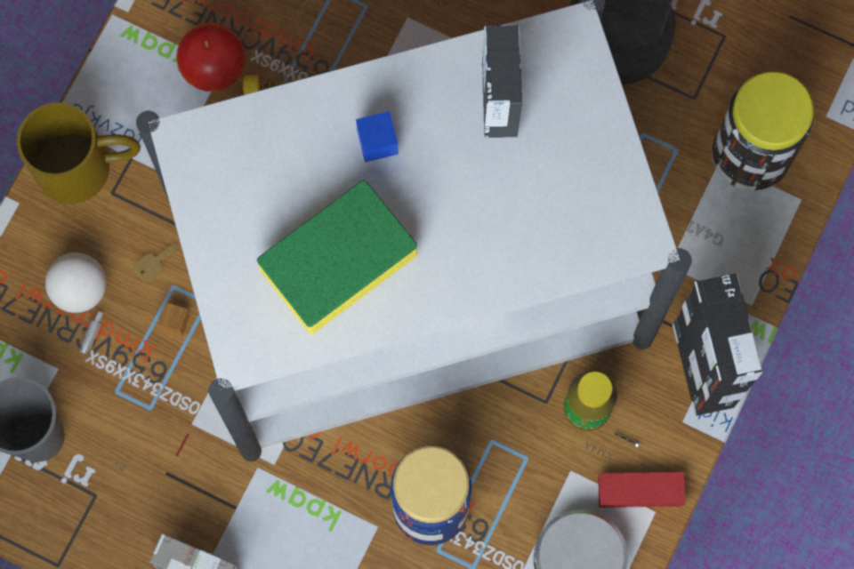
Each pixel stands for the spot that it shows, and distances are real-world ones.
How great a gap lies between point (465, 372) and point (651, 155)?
286 mm

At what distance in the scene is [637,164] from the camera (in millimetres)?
1654

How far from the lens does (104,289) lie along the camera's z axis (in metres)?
1.898

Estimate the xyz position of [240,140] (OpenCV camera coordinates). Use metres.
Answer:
(-0.154, -0.118, 1.659)

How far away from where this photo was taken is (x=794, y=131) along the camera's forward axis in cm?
182.3

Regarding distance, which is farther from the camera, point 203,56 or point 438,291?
point 203,56

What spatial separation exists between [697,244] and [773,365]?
32.64 inches

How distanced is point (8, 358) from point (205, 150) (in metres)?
0.378

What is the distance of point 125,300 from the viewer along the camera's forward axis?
1925mm

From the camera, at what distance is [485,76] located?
5.269 feet

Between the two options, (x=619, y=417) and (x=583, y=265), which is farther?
(x=619, y=417)

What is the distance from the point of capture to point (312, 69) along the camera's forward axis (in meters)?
1.983

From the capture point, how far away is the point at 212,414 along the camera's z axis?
1.897 metres

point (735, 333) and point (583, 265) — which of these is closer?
point (583, 265)

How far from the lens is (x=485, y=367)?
1.893 meters

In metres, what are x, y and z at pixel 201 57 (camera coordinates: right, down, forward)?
(-0.215, -0.217, 1.923)

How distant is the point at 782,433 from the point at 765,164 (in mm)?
909
